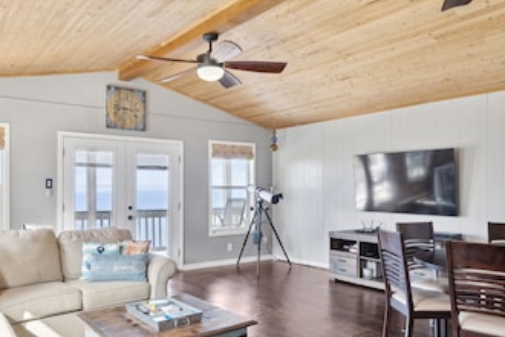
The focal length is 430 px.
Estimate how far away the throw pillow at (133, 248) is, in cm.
372.9
